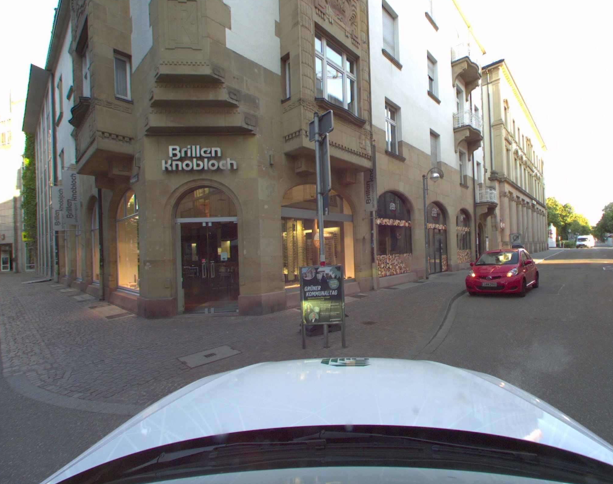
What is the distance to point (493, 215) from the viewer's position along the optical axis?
23.8 meters

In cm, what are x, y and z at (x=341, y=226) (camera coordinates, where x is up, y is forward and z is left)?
(56, 1049, -132)

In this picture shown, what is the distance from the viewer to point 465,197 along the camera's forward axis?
55.9 feet

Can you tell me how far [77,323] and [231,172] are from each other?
476cm

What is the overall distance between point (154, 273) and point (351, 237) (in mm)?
5782

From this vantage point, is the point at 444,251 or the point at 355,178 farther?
the point at 444,251

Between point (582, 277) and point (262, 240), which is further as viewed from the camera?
point (582, 277)

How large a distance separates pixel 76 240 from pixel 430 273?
17436 millimetres

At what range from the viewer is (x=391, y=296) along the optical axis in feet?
28.0

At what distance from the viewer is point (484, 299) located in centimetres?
778

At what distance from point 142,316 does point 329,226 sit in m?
6.33

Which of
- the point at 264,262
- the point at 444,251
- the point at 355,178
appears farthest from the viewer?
the point at 444,251

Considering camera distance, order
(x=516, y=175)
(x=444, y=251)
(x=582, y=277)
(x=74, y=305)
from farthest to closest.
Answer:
(x=516, y=175) > (x=444, y=251) > (x=582, y=277) > (x=74, y=305)

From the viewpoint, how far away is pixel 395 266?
11.6 m

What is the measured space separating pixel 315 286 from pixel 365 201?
19.2 feet

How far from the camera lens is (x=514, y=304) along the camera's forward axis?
6766 millimetres

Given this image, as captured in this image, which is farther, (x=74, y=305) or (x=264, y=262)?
(x=74, y=305)

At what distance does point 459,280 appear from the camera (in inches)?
457

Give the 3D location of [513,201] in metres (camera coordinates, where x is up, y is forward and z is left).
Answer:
(4.00, 26.97, -20.61)

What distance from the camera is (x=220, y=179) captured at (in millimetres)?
7175

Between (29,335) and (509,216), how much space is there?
30.5 meters

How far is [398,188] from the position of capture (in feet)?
37.9

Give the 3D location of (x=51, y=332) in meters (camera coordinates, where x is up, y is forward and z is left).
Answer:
(-1.80, 6.55, 5.03)
